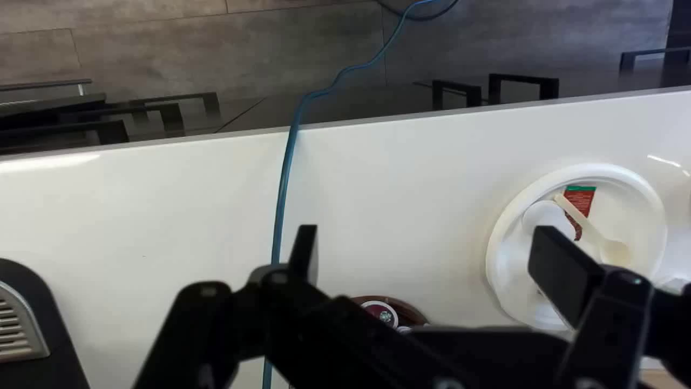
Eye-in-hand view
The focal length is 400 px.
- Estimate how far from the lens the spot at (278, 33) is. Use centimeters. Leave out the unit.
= 124.4
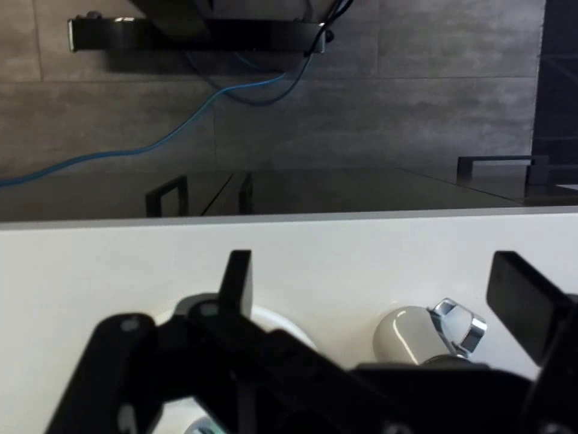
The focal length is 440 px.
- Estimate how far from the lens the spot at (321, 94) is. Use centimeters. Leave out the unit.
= 128.1
